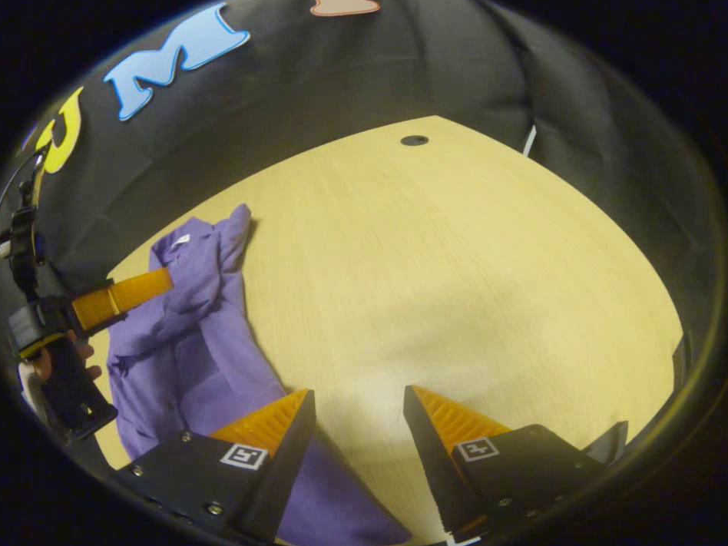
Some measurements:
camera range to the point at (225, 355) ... 0.204 metres
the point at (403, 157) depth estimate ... 0.401 metres
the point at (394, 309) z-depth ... 0.226 metres
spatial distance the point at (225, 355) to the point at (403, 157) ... 0.440 metres
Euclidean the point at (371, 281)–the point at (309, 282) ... 0.072 metres
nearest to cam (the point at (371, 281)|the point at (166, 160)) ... the point at (371, 281)
